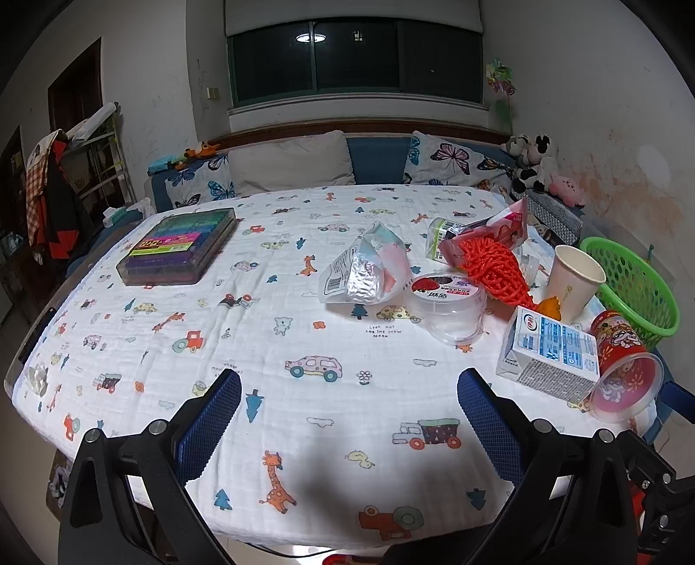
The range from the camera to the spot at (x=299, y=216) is 51.1 centimetres.
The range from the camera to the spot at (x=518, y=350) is 19.3 centimetres.
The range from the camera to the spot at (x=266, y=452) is 18.0 centimetres.
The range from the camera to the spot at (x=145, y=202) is 129.1 centimetres.
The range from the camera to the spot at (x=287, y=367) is 24.5 centimetres.
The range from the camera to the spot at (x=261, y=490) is 15.4 centimetres.
